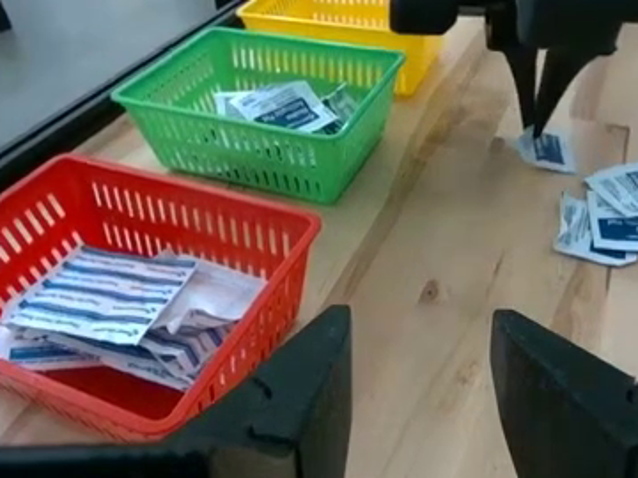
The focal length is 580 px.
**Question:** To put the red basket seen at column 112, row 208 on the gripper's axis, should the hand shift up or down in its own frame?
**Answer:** down

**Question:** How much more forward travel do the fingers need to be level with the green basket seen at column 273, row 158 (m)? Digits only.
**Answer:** 0.225

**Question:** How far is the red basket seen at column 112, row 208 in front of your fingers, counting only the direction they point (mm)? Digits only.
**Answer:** 184

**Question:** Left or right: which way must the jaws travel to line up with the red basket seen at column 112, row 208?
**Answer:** left

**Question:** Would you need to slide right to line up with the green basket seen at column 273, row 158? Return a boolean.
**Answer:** false

